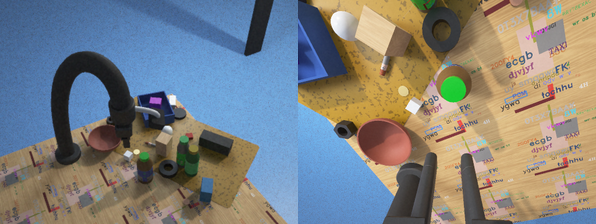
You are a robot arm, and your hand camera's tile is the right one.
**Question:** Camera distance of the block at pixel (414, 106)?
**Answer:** 26.5 cm.

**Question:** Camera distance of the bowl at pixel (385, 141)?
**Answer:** 32.8 cm.

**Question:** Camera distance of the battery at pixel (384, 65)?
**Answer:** 25.2 cm.

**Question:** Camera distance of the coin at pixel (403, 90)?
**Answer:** 27.7 cm.

